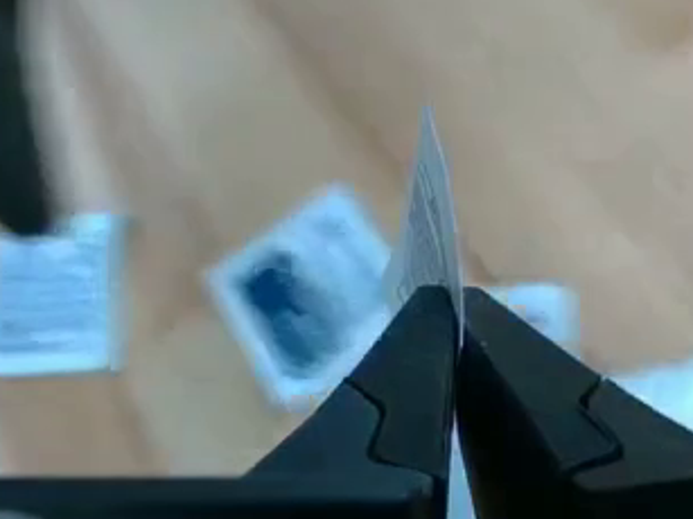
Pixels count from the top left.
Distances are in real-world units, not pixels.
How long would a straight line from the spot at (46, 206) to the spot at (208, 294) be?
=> 87 millimetres.
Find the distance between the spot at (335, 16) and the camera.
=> 247 millimetres.
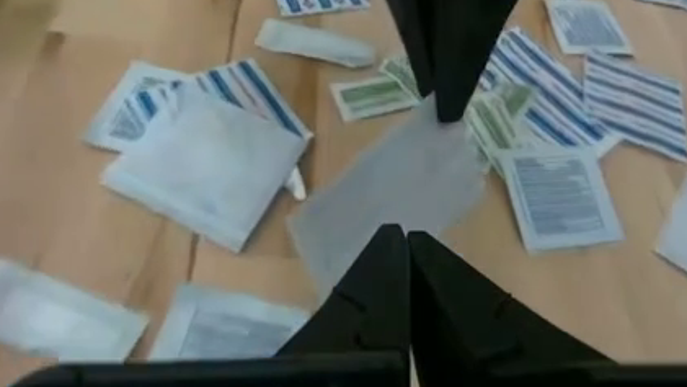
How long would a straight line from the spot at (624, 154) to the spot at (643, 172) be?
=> 13 millimetres.
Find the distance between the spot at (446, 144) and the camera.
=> 211 millimetres.
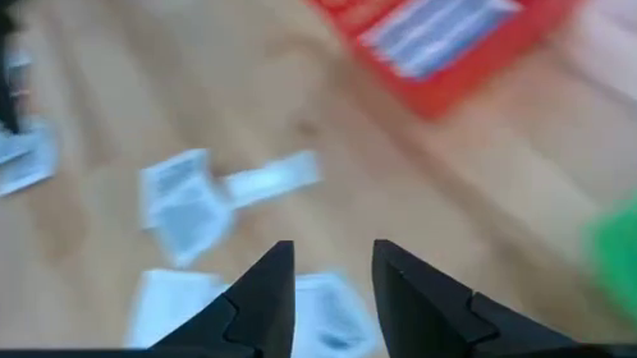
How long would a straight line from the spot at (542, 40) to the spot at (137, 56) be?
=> 310 millimetres.
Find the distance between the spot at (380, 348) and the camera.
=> 211 millimetres.
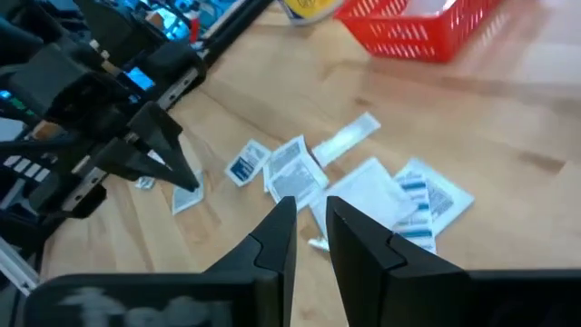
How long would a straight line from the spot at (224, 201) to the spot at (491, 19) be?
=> 290 millimetres.
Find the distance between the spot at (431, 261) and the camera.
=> 64 millimetres.
